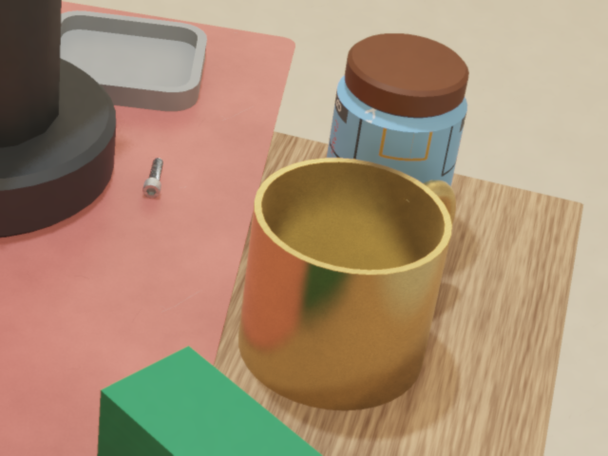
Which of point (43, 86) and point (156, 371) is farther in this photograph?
point (43, 86)

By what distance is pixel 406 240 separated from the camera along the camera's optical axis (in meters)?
0.69

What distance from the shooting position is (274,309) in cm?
63.6

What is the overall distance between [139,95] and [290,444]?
12.97 inches

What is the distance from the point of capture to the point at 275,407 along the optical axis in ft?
2.13

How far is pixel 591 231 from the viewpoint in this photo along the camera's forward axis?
7.856 ft

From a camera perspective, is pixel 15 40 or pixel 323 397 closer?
pixel 323 397

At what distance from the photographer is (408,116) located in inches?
27.34

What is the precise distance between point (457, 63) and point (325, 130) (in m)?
1.84

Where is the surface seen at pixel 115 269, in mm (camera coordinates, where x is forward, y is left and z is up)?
(714, 91, -20)

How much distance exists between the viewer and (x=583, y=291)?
226.0 centimetres

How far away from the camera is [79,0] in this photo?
2.83 metres

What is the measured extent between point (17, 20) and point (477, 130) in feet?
6.47

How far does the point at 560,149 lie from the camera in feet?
8.50

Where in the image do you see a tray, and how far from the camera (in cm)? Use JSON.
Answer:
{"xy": [137, 58], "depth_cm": 87.5}

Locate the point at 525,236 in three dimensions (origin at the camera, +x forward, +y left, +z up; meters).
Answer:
(0.781, -0.117, -0.004)

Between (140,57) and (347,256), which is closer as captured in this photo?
(347,256)

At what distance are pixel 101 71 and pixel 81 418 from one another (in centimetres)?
28.7
